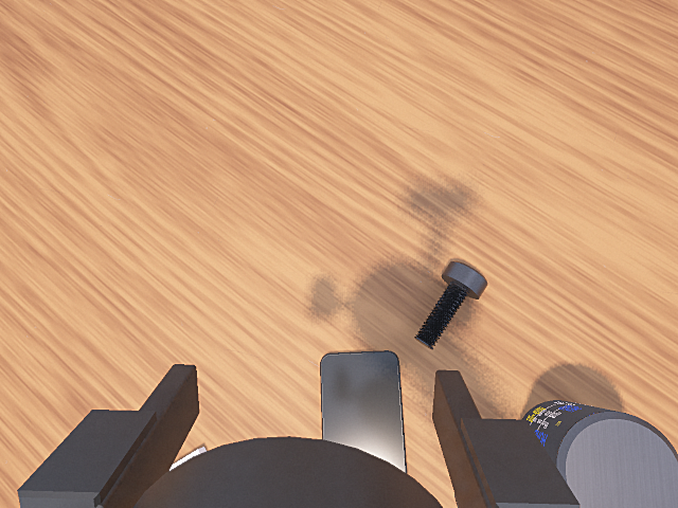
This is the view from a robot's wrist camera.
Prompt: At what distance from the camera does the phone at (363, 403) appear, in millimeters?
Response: Estimated at 402 mm.

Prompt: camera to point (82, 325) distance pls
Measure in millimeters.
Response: Close to 460 mm.

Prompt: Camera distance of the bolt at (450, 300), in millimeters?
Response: The depth is 396 mm.

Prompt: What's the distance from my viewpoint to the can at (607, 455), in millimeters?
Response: About 281 mm from the camera.

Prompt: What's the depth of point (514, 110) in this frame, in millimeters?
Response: The camera is 459 mm from point (514, 110).

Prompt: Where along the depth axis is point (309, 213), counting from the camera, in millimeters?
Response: The depth is 459 mm.

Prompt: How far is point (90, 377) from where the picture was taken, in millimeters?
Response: Its depth is about 446 mm.

